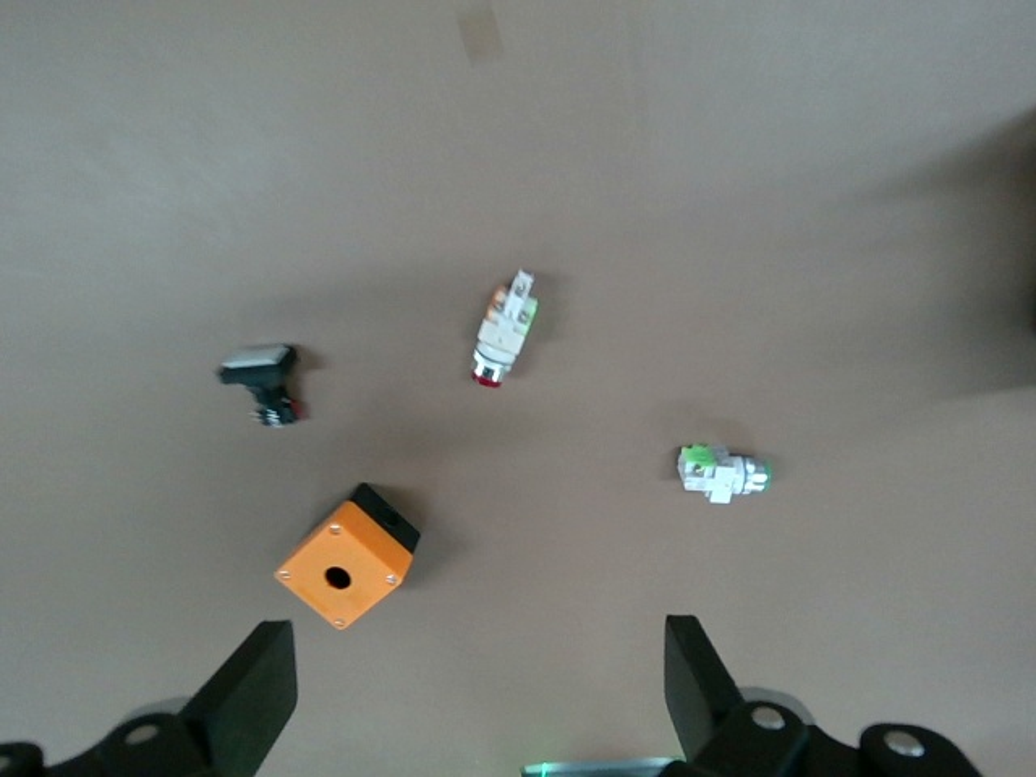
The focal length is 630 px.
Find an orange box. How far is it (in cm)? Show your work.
Location: (347, 556)
Edges: (311, 607), (396, 512)
Apparent size = sqrt((396 - 311)^2 + (607 - 512)^2) = 127 px
True size ≈ 9.9 cm
Depth = focal length * true size / apparent size = 630 * 9.9 / 127 = 49.1 cm
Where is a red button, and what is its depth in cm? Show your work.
Location: (507, 327)
Edges: (481, 385), (527, 272)
Apparent size = sqrt((527 - 481)^2 + (385 - 272)^2) = 122 px
True size ≈ 8.6 cm
Depth = focal length * true size / apparent size = 630 * 8.6 / 122 = 44.4 cm
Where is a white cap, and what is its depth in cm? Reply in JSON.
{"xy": [263, 381], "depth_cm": 46.6}
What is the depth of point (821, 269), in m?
0.429
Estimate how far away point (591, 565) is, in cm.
53.5
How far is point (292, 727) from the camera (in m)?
0.642
